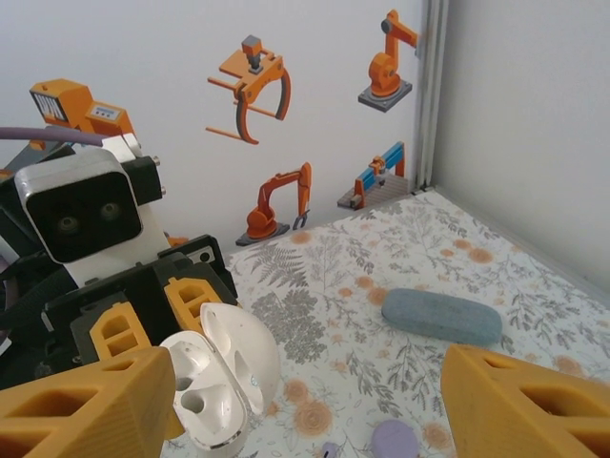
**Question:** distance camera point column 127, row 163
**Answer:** 18.6 cm

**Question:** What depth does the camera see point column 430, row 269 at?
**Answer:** 64.2 cm

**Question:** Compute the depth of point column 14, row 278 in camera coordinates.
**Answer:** 26.6 cm

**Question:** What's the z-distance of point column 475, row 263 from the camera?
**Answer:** 64.1 cm

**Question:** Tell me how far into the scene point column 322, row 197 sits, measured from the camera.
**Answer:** 84.9 cm

